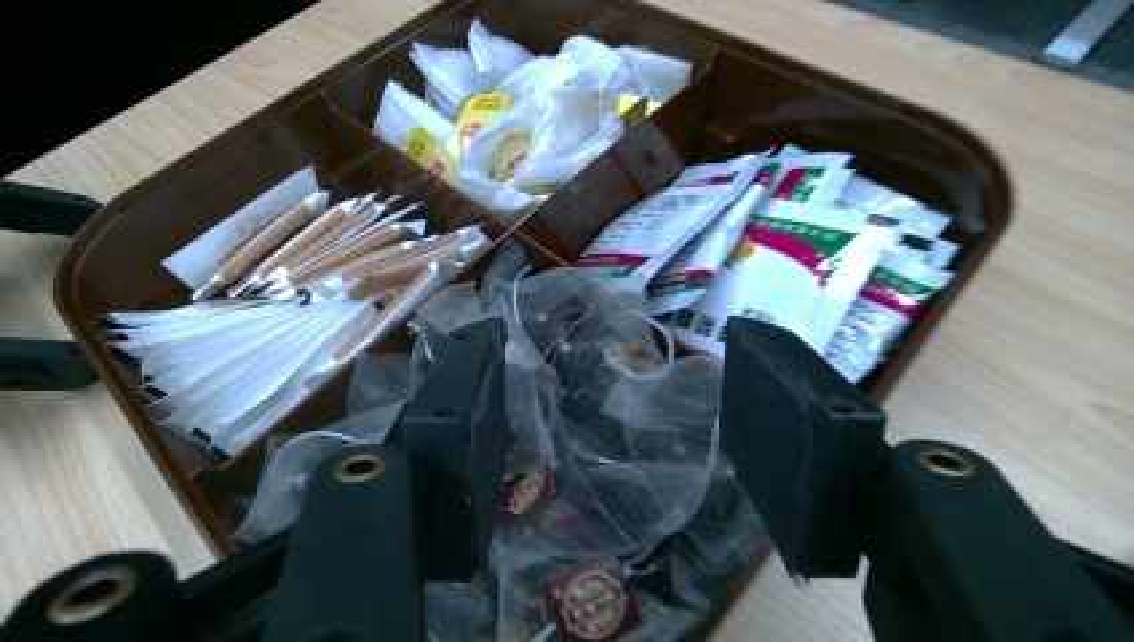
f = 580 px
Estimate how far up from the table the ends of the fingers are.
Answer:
4.2 inches.
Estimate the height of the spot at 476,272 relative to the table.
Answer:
1.9 inches.
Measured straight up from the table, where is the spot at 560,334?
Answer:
2.1 inches.
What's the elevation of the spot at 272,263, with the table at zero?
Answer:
1.4 inches.
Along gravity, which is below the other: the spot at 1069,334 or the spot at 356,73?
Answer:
The spot at 1069,334.
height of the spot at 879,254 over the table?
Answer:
2.2 inches.
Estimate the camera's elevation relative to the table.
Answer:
8.1 inches.
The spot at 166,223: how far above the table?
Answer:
2.0 inches.
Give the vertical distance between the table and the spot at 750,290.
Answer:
1.7 inches.
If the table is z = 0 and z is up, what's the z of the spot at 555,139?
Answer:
1.9 inches.
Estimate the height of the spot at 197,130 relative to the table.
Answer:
0.0 inches.
